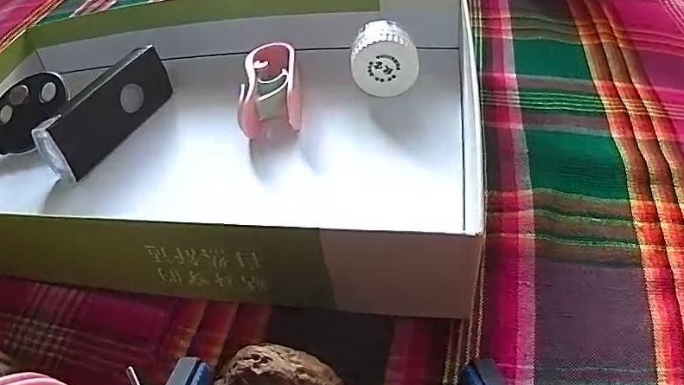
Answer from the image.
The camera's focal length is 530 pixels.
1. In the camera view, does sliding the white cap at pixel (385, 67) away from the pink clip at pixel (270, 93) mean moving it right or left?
Right.
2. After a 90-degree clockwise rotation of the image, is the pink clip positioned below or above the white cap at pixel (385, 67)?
Above.
